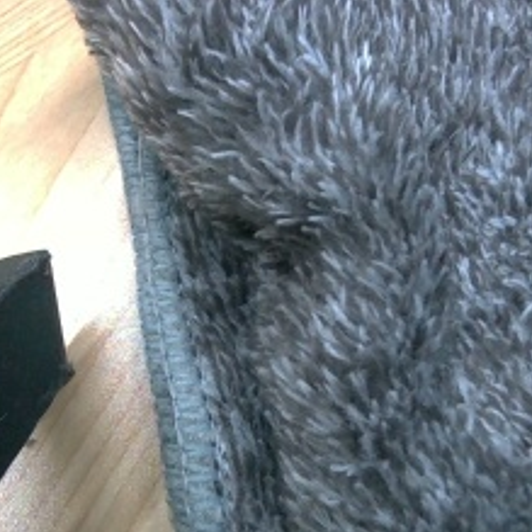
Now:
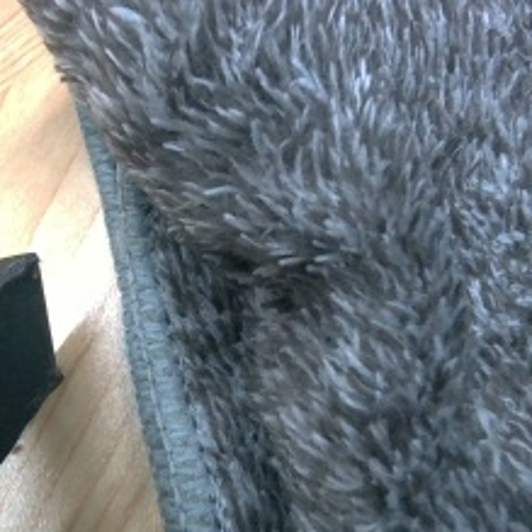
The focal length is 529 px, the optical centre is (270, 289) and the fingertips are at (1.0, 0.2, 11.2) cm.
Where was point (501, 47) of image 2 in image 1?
[503, 42]
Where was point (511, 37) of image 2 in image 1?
[513, 35]
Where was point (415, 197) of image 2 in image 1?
[406, 167]
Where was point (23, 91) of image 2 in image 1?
[46, 57]
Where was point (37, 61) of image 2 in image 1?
[61, 31]
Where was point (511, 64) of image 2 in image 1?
[511, 59]
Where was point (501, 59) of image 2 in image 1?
[502, 53]
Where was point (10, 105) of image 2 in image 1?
[33, 70]
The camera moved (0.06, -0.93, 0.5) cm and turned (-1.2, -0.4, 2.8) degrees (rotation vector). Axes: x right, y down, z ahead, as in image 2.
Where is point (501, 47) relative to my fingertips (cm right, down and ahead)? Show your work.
In image 1: (503, 42)
Lens distortion: small
With the camera's turn undone = (503, 42) rotated by (1.2, 0.4, -2.8) degrees = (497, 16)
Shift in y = 16 - 47 = -31 px
Pixels from centre = 16 - 289 = -273 px
Depth = (focal length × move down - pixels from centre × move ahead) / shift = (529 × (-0.93) - (-273) × 0.5) / (-31) = (-491.97 - (-136.5)) / (-31) = -355.47 / (-31) = 11.5 cm
Right of the camera = (x - centre x) × depth / focal length = (501 - 270) × 11.5 / 529 = 5.0 cm
Down from the camera = (y - centre y) × depth / focal length = (47 - 289) × 11.5 / 529 = -5.3 cm
Offset = (right, down, depth) - fingertips = (5.0, -5.3, 11.5) - (1.0, 0.2, 11.2) = (4.0, -5.5, 0.3) cm
Between the fingers? no
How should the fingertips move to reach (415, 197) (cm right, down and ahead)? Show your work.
In image 1: (406, 167)
Lens distortion: small
With the camera's turn undone = (406, 167) rotated by (1.2, 0.4, -2.8) degrees = (404, 148)
Shift in y = 148 - 197 = -49 px
Pixels from centre = 148 - 289 = -141 px
Depth = (focal length × move down - pixels from centre × move ahead) / shift = (529 × (-0.93) - (-141) × 0.5) / (-49) = (-491.97 - (-70.5)) / (-49) = -421.47 / (-49) = 8.6 cm
Right of the camera = (x - centre x) × depth / focal length = (415 - 270) × 8.6 / 529 = 2.4 cm
Down from the camera = (y - centre y) × depth / focal length = (197 - 289) × 8.6 / 529 = -1.5 cm
Offset = (right, down, depth) - fingertips = (2.4, -1.5, 8.6) - (1.0, 0.2, 11.2) = (1.4, -1.7, -2.6) cm
Between the fingers? no
